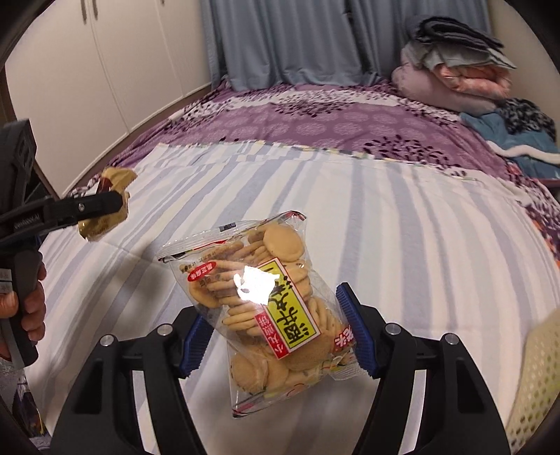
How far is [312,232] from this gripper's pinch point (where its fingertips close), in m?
0.122

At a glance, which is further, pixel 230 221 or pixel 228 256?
pixel 230 221

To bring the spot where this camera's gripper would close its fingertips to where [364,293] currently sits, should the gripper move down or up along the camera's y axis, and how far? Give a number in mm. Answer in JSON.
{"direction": "down", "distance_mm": 20}

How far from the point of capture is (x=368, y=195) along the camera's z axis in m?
0.281

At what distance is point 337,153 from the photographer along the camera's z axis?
1.612 feet

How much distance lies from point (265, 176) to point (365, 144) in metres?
0.348

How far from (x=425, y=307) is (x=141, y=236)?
1.218 ft

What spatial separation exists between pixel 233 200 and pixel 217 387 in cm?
24.4

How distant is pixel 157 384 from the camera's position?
0.141 feet

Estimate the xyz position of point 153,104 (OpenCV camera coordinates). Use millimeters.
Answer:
(-640, -646, 822)

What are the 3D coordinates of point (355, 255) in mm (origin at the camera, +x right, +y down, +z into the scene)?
(78, 25, 209)

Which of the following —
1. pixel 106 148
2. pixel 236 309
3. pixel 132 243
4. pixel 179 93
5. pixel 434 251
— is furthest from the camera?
pixel 179 93

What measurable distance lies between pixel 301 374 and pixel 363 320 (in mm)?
36

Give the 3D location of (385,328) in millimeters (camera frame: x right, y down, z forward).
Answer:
(41, 38, 70)

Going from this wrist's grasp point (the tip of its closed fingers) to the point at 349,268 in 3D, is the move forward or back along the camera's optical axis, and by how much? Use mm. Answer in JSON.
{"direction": "forward", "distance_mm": 70}

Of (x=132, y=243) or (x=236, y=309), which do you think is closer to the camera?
(x=236, y=309)

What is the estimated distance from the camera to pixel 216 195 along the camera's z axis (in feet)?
1.083

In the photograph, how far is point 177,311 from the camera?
0.623 feet

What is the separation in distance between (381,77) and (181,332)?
1.413m

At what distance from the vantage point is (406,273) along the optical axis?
0.183 m

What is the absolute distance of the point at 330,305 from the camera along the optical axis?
85 millimetres

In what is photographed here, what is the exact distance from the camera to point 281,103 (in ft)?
2.755

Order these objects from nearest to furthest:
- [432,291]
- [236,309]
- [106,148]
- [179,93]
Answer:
[236,309] < [432,291] < [106,148] < [179,93]

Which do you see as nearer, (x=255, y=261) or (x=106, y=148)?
(x=255, y=261)

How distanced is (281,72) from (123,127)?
3.148 feet

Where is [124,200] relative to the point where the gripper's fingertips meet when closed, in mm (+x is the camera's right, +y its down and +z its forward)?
(-134, -63, 20)

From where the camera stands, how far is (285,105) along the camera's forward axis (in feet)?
2.695
